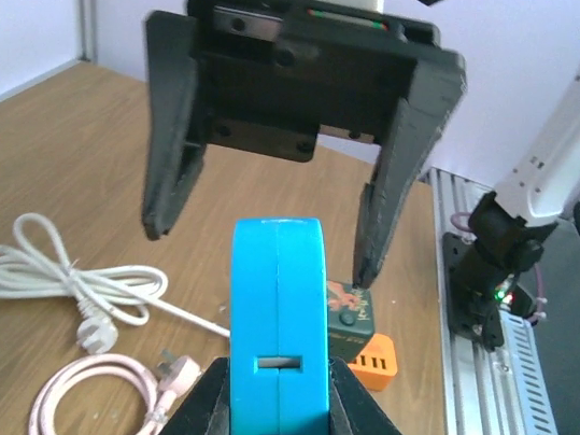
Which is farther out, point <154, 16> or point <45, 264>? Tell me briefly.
point <45, 264>
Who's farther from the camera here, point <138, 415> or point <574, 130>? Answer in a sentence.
Point <574, 130> is the farther one.
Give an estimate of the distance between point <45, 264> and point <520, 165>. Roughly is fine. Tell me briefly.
About 513 millimeters, straight-line.
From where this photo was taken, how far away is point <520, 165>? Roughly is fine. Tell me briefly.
Approximately 480 millimeters.
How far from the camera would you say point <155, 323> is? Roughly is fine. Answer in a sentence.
Point <155, 323> sits about 425 millimeters away.
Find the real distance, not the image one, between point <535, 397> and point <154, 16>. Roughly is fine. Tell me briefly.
approx 548 millimeters
